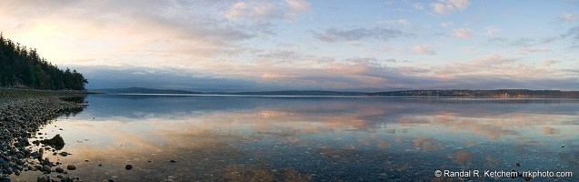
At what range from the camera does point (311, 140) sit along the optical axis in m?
20.7

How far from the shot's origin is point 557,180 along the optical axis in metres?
12.0

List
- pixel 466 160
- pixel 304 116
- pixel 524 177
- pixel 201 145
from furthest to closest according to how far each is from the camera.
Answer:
pixel 304 116 → pixel 201 145 → pixel 466 160 → pixel 524 177

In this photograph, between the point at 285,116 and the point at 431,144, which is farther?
the point at 285,116

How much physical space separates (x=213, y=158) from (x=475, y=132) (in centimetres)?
1969

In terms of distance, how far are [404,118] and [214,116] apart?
72.1 ft

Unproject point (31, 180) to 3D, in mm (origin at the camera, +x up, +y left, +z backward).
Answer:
(-2822, 8136, -10805)

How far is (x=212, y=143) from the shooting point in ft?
63.6

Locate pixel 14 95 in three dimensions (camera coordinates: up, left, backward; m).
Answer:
(-0.70, 46.94, -58.62)

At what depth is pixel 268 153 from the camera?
1652 centimetres

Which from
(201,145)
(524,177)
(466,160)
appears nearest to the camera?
(524,177)

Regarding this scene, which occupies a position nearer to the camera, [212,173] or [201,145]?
[212,173]

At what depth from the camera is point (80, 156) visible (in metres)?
15.3

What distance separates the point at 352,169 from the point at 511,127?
72.5ft

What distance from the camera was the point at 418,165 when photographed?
14.1 m

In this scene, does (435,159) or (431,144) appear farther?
(431,144)

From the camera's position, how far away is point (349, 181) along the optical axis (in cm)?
1177

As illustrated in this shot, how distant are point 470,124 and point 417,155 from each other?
736 inches

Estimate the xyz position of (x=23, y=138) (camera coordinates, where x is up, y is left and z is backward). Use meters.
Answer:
(-2.52, 14.07, -18.11)

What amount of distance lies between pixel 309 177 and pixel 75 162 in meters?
9.58

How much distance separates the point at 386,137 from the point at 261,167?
11141 mm

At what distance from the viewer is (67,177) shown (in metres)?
11.0

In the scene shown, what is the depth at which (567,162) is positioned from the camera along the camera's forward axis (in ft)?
49.1
